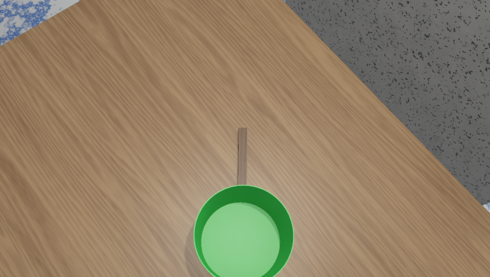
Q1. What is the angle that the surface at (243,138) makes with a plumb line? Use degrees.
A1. 90

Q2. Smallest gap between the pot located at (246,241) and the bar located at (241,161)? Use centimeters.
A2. 1

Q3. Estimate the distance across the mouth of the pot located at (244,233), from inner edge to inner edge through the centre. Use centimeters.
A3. 12

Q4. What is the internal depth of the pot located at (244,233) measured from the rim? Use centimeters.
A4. 7

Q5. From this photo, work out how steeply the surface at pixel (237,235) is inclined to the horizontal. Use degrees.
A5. 0

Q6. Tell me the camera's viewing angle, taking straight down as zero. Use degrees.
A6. 20

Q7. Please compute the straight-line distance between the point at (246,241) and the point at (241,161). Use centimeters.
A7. 11

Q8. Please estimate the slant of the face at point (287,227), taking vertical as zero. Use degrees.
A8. 5

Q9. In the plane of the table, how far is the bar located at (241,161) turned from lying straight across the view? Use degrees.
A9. 90

